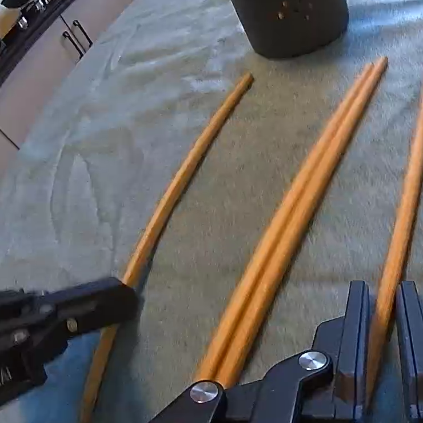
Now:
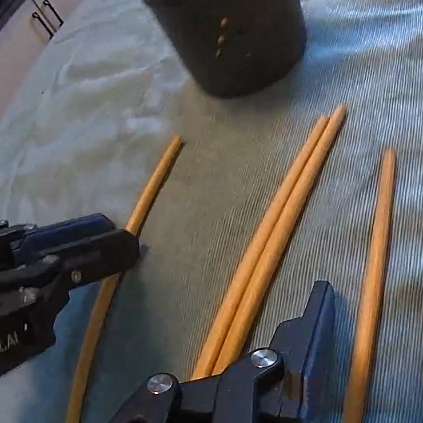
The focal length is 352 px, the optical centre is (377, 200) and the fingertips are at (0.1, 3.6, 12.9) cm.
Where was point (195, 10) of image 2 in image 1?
out of view
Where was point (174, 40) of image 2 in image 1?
[242, 8]
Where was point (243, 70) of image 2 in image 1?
[300, 34]
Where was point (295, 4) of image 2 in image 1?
out of view
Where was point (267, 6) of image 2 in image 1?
out of view
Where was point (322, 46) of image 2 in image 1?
[362, 22]
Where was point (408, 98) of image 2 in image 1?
out of view
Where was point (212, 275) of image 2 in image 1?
[275, 182]
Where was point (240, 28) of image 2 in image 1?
out of view
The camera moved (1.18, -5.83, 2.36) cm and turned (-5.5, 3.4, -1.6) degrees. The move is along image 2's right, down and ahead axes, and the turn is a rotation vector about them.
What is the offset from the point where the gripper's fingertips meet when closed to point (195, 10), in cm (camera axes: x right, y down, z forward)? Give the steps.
In image 1: out of view, so can't triangulate
Depth ≈ 12.1 cm
Right of the camera ≈ -7.9 cm
Down from the camera ≈ -8.3 cm
From the fingertips = (right, down, depth) − fingertips = (-7.9, -8.3, 12.1) − (0.1, 3.6, 12.9) = (-8.0, -11.9, -0.8) cm
Between the fingers? no
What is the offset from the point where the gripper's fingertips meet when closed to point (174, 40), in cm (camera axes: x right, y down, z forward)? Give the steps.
In image 1: (242, 8)
Lens distortion: too large to triangulate
Depth ≈ 14.1 cm
Right of the camera ≈ -10.1 cm
Down from the camera ≈ -8.0 cm
From the fingertips = (right, down, depth) − fingertips = (-10.1, -8.0, 14.1) − (0.1, 3.6, 12.9) = (-10.2, -11.6, 1.2) cm
Between the fingers? no
